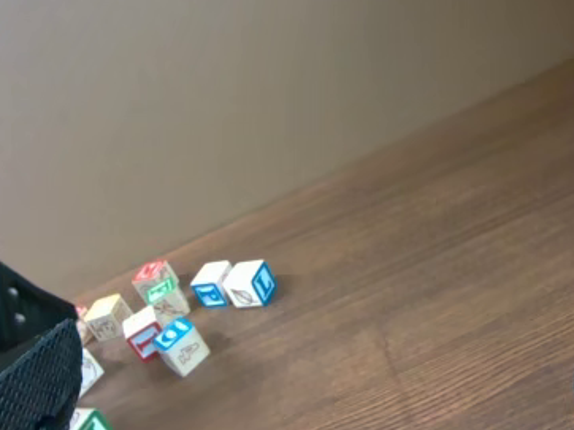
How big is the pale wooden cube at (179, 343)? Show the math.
True size ≈ 4.1 cm
Edge pixels: (164, 328), (199, 363)
Apparent size = sqrt((199 - 164)^2 + (363 - 328)^2) = 49 px
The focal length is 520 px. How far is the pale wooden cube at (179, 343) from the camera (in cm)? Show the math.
Depth = focal length * true size / apparent size = 520 * 4.1 / 49 = 43.5 cm
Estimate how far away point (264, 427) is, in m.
0.34
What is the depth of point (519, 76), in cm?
67.1
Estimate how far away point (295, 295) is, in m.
0.45
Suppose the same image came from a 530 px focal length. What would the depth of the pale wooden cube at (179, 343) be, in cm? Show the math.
Depth = focal length * true size / apparent size = 530 * 4.1 / 49 = 44.3 cm
